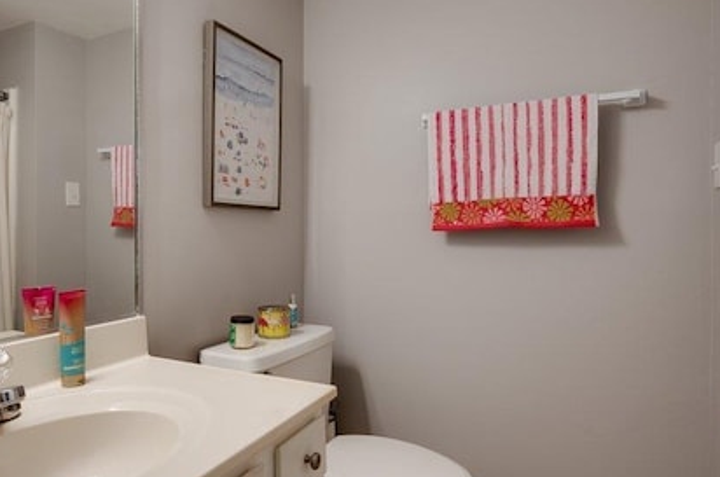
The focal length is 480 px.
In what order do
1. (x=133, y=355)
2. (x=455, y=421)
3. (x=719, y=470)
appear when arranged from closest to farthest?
(x=133, y=355)
(x=719, y=470)
(x=455, y=421)

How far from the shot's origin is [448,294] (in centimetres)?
183

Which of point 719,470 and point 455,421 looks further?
point 455,421

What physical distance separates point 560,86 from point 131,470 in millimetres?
1648

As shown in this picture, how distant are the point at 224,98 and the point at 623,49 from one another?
1.27m

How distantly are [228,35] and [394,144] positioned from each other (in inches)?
28.9

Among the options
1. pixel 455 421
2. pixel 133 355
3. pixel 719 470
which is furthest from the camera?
pixel 455 421

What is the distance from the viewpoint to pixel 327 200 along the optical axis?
198 cm

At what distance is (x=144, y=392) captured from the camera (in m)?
0.92

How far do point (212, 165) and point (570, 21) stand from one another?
4.14ft

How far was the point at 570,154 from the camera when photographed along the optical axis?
1.62 meters

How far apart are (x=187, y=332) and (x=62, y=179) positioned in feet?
1.89

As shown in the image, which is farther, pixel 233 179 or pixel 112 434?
pixel 233 179

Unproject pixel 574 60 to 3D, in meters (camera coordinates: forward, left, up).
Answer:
(1.68, -0.68, 0.59)

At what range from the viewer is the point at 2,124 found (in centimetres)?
88

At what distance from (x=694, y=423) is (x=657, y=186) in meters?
0.71

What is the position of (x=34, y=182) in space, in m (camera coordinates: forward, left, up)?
(0.95, 0.71, 0.12)

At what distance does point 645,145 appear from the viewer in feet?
5.35

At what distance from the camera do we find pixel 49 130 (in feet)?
3.23

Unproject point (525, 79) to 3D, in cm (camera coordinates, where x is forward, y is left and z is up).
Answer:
(173, -55, 55)

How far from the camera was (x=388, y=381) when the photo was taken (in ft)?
6.26

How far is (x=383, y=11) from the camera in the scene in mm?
1880

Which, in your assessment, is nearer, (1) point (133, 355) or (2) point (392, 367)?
(1) point (133, 355)
